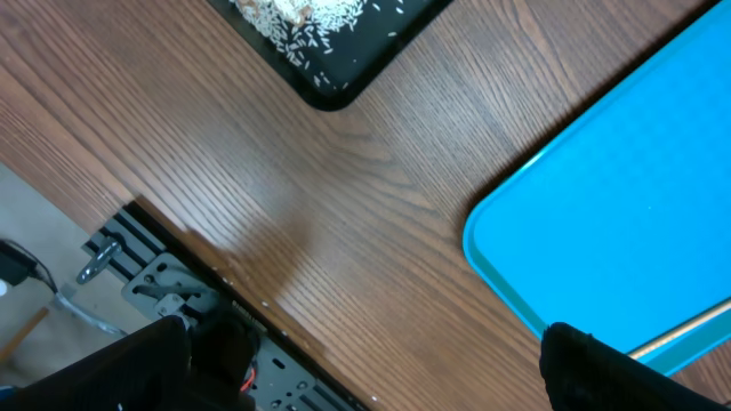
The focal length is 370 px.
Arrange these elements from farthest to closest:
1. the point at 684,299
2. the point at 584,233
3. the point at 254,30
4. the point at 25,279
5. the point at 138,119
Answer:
the point at 25,279 > the point at 684,299 > the point at 584,233 > the point at 138,119 > the point at 254,30

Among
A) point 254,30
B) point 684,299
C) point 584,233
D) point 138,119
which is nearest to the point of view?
point 254,30

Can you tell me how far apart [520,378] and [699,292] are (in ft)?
0.675

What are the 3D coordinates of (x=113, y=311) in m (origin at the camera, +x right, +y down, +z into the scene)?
(-0.931, 0.384, 1.348)

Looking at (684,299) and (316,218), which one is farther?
(684,299)

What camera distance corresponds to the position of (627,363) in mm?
70

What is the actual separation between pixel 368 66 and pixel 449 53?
0.223ft

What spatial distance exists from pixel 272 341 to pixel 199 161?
185mm

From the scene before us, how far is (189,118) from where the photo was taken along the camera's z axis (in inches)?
12.49

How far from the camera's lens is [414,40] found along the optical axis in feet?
0.986

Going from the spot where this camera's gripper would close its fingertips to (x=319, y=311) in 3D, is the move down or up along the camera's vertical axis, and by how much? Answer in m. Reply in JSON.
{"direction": "down", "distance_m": 0.075}

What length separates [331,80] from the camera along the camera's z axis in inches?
12.01

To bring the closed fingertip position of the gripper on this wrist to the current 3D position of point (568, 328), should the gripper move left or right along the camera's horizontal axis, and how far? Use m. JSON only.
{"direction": "right", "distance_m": 0.048}

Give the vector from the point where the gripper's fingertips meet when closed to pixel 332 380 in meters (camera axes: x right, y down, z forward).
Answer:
(-0.037, 0.161, 0.317)

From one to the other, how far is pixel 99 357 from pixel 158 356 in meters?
0.015

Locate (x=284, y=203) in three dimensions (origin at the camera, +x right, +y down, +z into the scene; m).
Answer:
(-0.076, -0.003, 0.345)

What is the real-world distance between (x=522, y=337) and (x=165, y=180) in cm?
39.5

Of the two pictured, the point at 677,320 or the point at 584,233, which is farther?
the point at 677,320

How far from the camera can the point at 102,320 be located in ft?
4.469

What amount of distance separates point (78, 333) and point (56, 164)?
1427 millimetres

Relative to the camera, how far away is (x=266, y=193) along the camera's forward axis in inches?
13.45

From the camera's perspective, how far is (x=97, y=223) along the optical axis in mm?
347

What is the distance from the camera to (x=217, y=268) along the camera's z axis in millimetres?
366

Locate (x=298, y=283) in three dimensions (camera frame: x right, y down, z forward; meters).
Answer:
(-0.069, 0.078, 0.374)

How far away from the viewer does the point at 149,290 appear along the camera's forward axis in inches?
13.33

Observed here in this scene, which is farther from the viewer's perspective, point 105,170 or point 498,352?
point 498,352

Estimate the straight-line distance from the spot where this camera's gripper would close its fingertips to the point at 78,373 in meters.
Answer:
0.059
